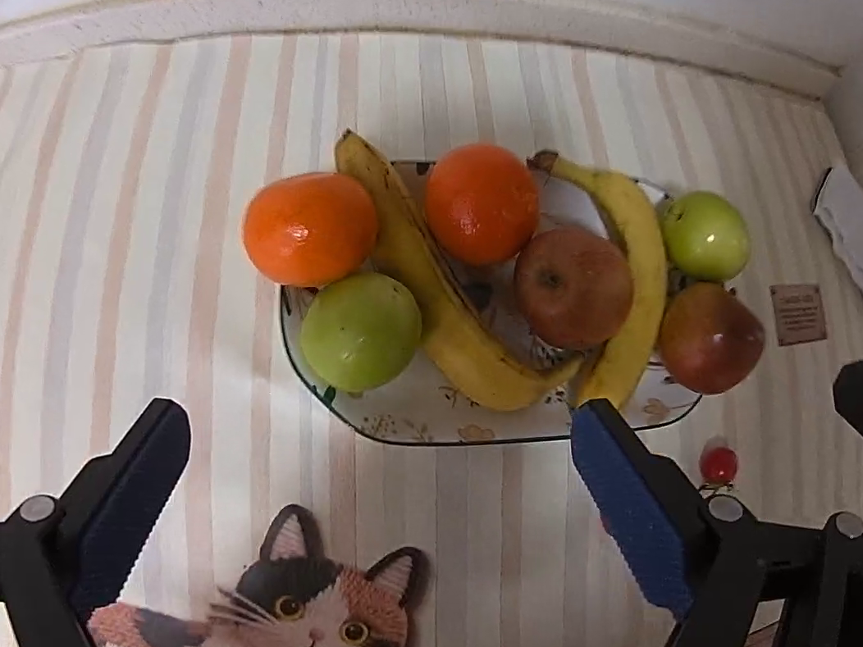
Suppose the green apple seen at <363, 323> leans over sideways onto the reddish apple seen at <572, 278>. Which side of the green apple seen at <363, 323> should be propped, right or left, camera's view?
right
Which way should the gripper drift, right or left, to steer clear of the striped cloth seen at <57, 271>?
right
If the photo is cropped starting at the lower edge, would the green apple seen at <363, 323> be removed before the printed calico cat seen at <308, 626>?
no
Would the green apple seen at <363, 323> have to shift right in the image to move horizontally toward the reddish apple seen at <572, 278>?
yes
Where should a highlight box go to cover the striped cloth seen at <57, 271>, right or left?
left
